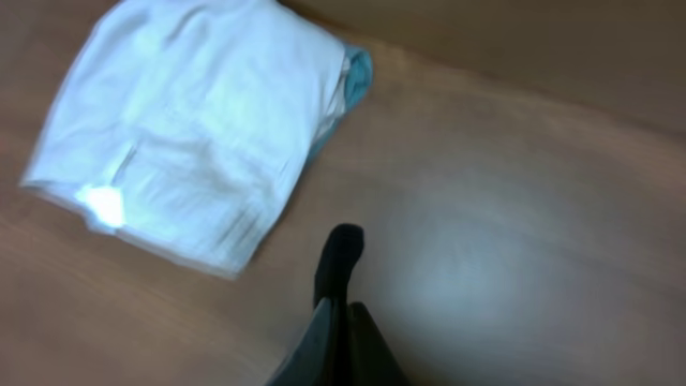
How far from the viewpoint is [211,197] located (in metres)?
0.31

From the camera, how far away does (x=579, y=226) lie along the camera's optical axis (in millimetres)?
371

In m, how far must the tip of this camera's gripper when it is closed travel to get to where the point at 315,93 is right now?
0.29

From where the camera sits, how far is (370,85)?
42.4cm

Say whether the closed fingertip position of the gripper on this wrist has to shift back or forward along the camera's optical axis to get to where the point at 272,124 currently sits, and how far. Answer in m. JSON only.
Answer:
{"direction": "forward", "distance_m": 0.246}

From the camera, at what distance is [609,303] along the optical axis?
13.91 inches

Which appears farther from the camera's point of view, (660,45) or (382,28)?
(382,28)

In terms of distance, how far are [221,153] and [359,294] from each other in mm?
204

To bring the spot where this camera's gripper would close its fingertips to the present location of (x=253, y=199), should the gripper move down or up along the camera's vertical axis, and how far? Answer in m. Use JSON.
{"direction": "up", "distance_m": 0.028}

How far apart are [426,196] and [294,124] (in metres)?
0.17

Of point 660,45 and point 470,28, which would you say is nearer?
point 660,45

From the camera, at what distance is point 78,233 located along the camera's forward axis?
417 mm

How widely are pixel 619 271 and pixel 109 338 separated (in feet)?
1.83

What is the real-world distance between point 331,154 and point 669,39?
0.31 metres

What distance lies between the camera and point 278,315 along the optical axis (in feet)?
1.24

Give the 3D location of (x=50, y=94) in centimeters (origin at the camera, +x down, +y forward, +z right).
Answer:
(-13.3, 46.2, -39.3)

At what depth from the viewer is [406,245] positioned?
382 mm

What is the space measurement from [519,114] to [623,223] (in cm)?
16.0

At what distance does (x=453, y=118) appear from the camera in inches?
16.04

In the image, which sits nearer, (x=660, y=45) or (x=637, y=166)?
(x=660, y=45)

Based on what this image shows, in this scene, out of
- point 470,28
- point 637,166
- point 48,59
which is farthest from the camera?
point 48,59

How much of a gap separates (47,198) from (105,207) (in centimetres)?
14.6

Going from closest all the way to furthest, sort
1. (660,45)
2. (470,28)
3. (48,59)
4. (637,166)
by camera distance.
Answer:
(660,45), (470,28), (637,166), (48,59)

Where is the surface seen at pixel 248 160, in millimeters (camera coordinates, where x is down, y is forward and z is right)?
(-33, 338, -93)

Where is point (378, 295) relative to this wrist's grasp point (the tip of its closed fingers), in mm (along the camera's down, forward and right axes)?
(75, 279, 38)

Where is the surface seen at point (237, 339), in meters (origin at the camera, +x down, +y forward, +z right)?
(0.158, 0.377, -0.116)

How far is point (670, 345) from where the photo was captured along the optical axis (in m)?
0.34
